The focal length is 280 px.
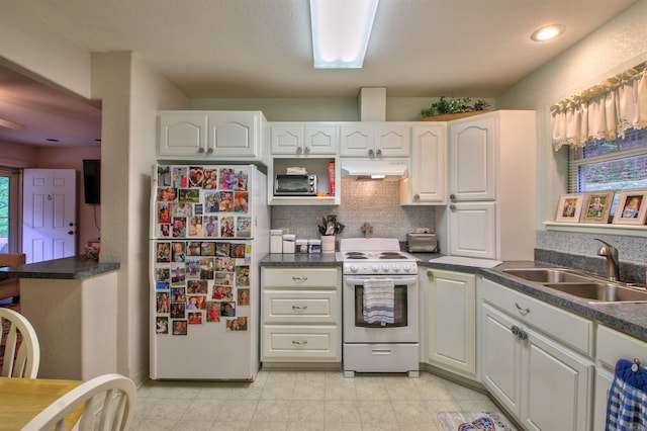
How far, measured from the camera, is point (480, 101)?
8.95 ft

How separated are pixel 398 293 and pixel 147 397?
6.66 ft

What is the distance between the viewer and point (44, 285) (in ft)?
5.85

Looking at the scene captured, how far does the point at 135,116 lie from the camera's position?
6.96 feet

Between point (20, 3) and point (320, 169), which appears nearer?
point (20, 3)

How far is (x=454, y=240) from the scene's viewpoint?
2.55m

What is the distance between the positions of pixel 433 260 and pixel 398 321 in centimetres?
57

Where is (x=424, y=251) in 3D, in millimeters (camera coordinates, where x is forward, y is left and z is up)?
(2768, -986, -352)

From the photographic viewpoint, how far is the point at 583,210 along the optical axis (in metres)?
2.01

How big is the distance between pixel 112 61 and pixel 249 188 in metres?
1.37

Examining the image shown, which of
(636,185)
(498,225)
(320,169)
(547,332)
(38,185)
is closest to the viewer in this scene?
(547,332)

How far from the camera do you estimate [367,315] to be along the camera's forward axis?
7.29ft

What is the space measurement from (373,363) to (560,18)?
2.69 m

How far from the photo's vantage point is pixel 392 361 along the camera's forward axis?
7.44 ft

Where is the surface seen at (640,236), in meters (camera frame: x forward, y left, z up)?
(1.61, -1.80, -0.12)

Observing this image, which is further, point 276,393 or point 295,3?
point 276,393

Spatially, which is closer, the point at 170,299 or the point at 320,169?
the point at 170,299

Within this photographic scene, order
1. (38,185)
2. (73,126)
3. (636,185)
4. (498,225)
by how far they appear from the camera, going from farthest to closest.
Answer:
1. (38,185)
2. (73,126)
3. (498,225)
4. (636,185)

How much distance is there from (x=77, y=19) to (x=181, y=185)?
3.81 ft

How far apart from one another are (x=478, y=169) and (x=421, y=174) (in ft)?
1.54

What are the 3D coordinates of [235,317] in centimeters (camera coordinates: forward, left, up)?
(216, 68, -78)

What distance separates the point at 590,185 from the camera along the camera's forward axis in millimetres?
2088

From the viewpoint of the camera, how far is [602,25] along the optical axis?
5.97 ft
